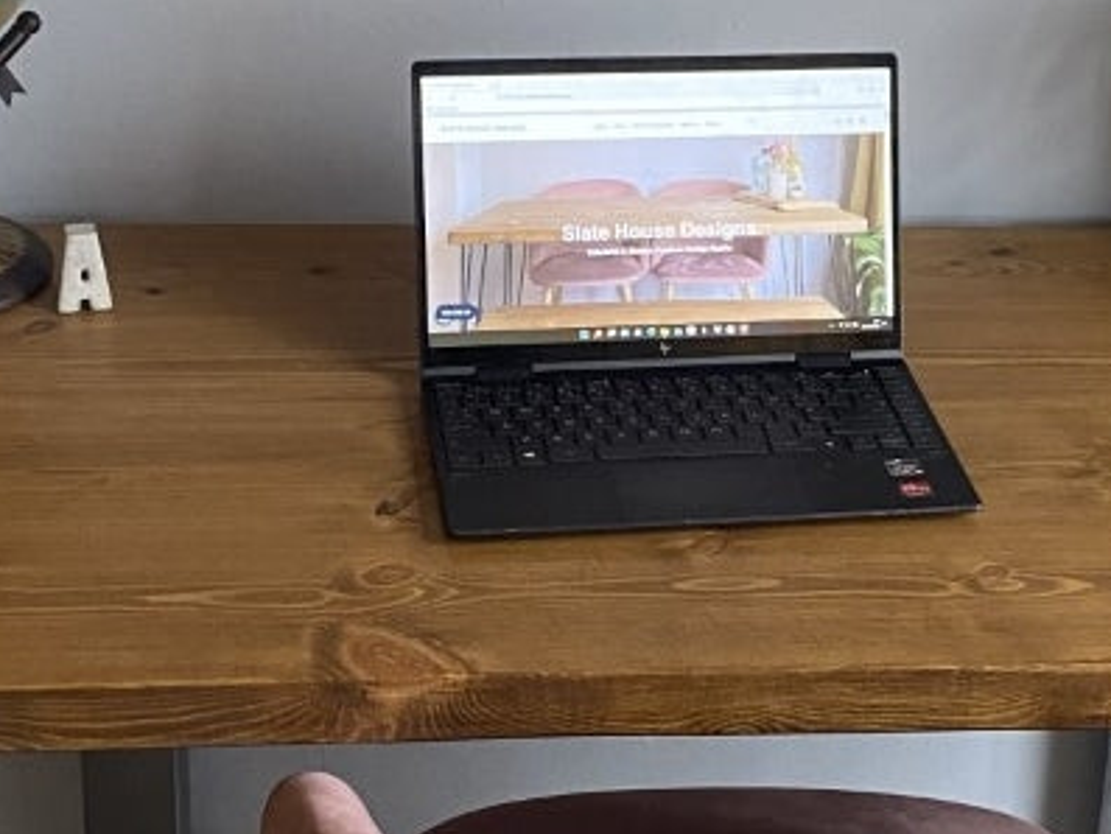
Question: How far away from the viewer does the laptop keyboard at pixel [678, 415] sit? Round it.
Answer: The laptop keyboard at pixel [678, 415] sits about 2.4 m away.

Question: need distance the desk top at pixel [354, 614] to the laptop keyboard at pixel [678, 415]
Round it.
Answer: Just about 0.3 m.

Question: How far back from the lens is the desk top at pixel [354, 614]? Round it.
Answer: Roughly 2.2 m from the viewpoint.

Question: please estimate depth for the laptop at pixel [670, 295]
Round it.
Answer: Close to 2.5 m.

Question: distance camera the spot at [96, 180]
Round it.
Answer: 2.7 m from the camera.

